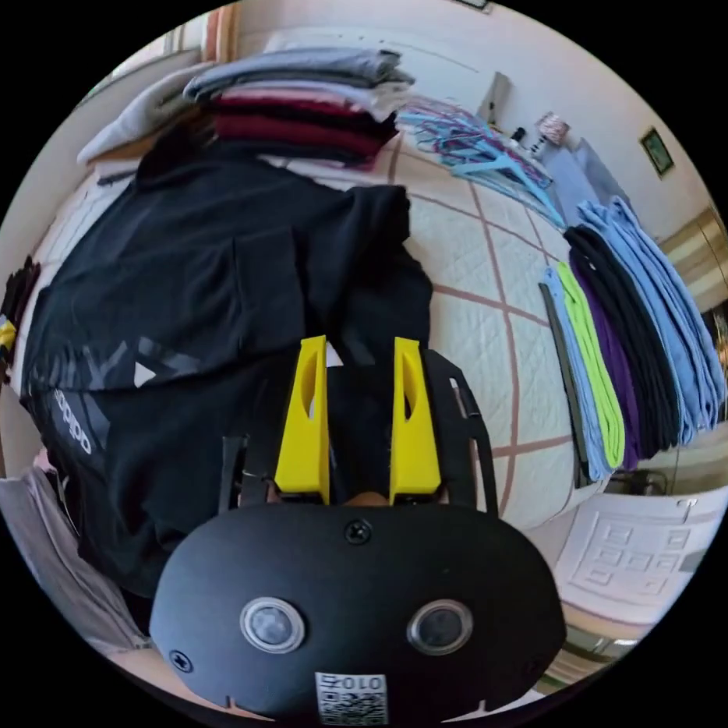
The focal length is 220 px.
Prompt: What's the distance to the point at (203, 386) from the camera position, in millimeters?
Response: Roughly 156 mm.

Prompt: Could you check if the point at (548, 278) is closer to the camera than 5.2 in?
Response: No.

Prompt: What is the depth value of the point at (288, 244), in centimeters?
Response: The point at (288, 244) sits about 18.6 cm away.

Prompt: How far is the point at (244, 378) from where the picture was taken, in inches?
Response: The depth is 6.5 in.

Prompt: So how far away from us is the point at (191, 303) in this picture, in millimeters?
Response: Maybe 167 mm.

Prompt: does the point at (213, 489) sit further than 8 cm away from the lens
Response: Yes.

